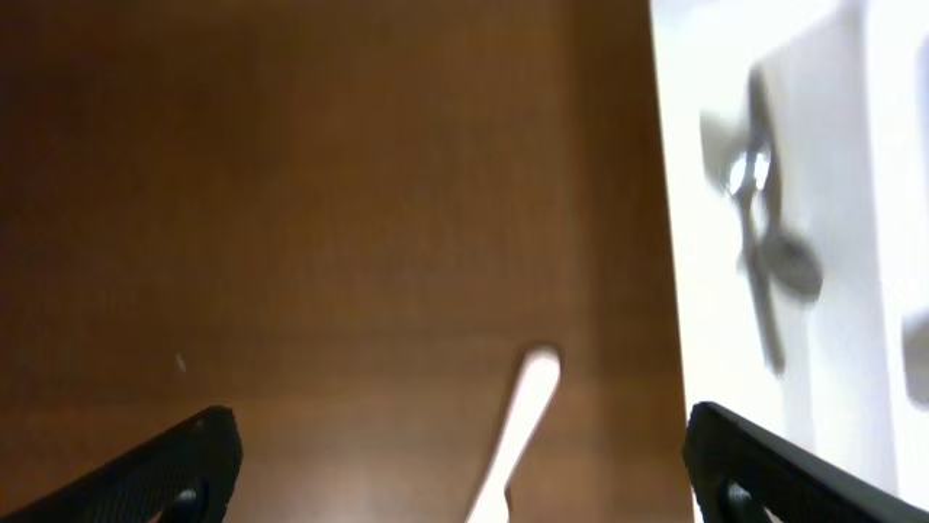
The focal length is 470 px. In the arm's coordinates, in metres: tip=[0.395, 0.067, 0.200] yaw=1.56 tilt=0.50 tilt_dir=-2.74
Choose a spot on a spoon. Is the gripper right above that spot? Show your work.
Spoon: pixel (540, 372)
Where the gripper would land: (534, 317)
Gap right in the image ≈ 0.004 m
Gap up in the image ≈ -0.034 m
Image right, in the arm's axes = (cos(yaw), sin(yaw)) = (cos(1.56), sin(1.56)) = (0.011, 1.000)
Image up, in the arm's axes = (-sin(yaw), cos(yaw)) = (-1.000, 0.011)
Move = gap right · image right + gap up · image up = 0.004 · (0.011, 1.000) + (-0.034) · (-1.000, 0.011) = (0.034, 0.004) m
Goal = tip + move = (0.395, 0.067) + (0.034, 0.004) = (0.429, 0.071) m
Length of the move = √(0.034² + 0.004²) = 0.034 m
Lined up (within 0.02 m)? 0.034 ≥ 0.02, so no
